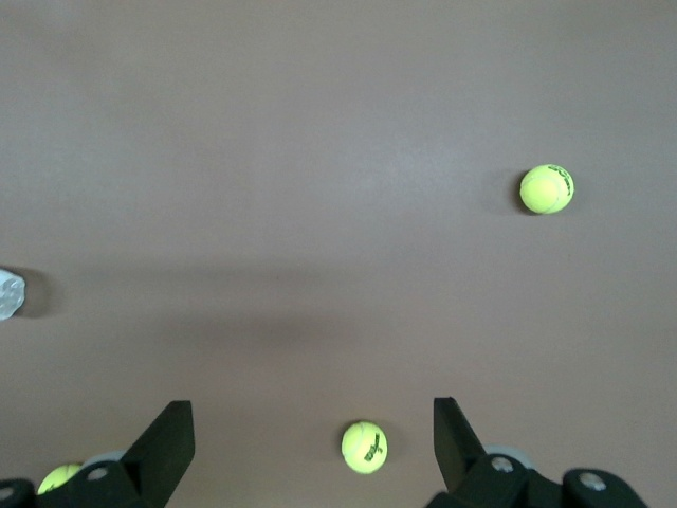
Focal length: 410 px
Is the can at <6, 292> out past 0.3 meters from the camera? yes
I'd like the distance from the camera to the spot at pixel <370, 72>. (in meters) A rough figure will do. 0.58 meters
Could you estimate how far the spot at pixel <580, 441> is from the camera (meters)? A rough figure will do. 0.64 meters
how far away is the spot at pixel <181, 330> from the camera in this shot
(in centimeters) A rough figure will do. 62 centimeters
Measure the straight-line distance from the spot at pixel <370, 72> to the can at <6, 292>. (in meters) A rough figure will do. 0.61 meters
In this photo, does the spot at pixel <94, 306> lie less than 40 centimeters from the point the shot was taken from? no
